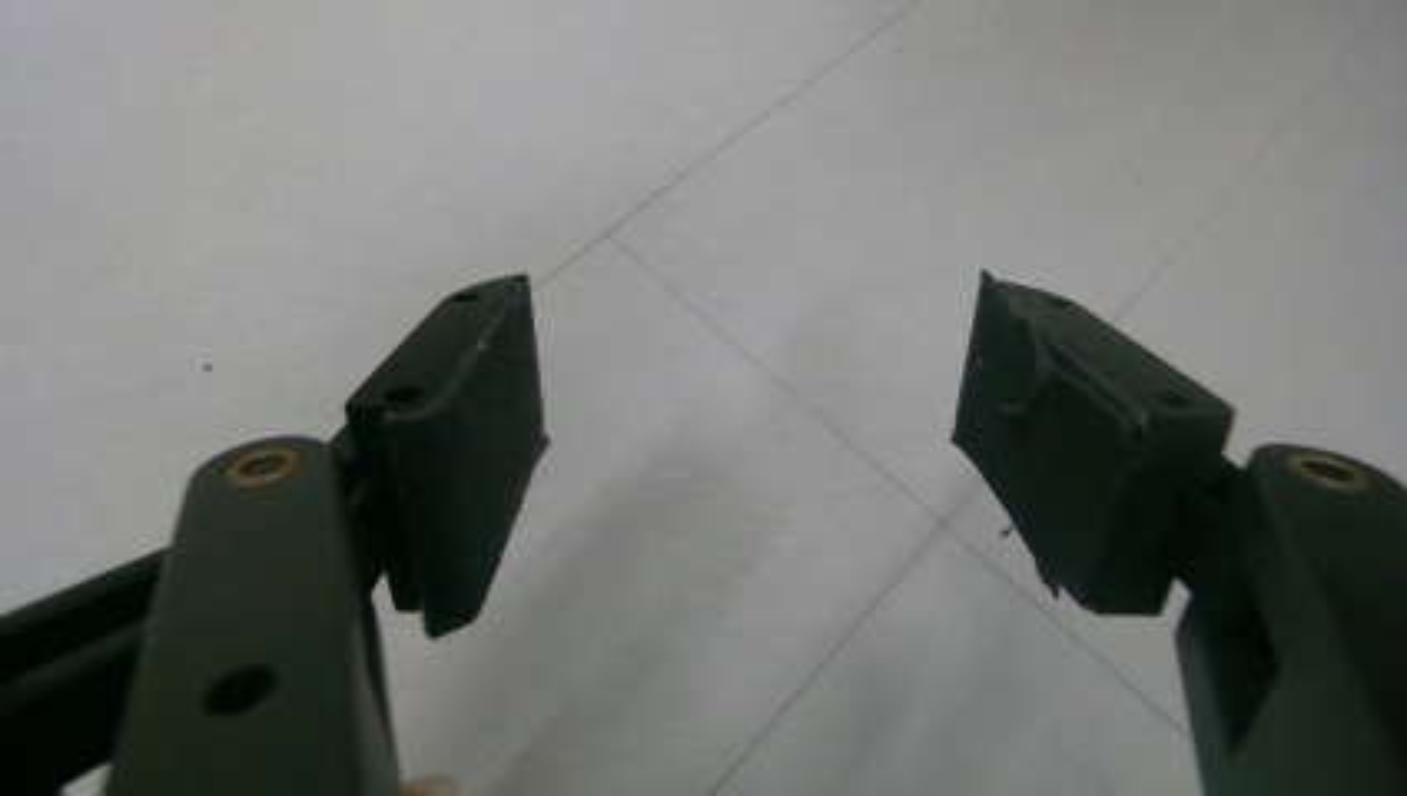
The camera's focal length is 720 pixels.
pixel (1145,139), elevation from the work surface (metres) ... 0.00
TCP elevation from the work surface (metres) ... 0.03
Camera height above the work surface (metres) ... 0.13
